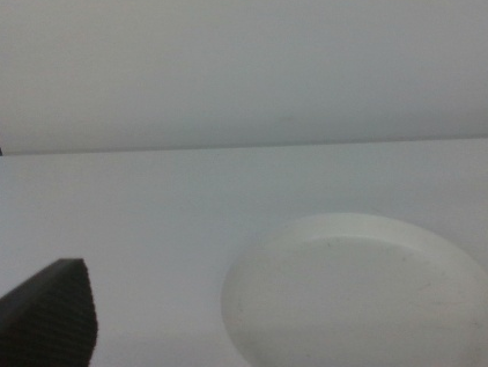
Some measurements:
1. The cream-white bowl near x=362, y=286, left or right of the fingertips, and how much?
Best guess: 58 millimeters to the right.
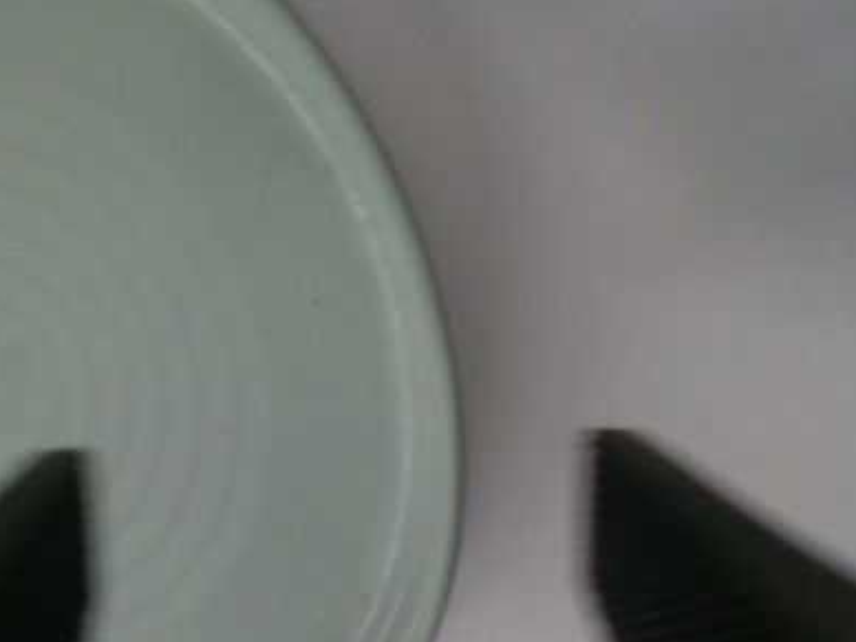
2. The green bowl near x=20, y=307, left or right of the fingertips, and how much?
Best guess: 58 millimeters to the left.
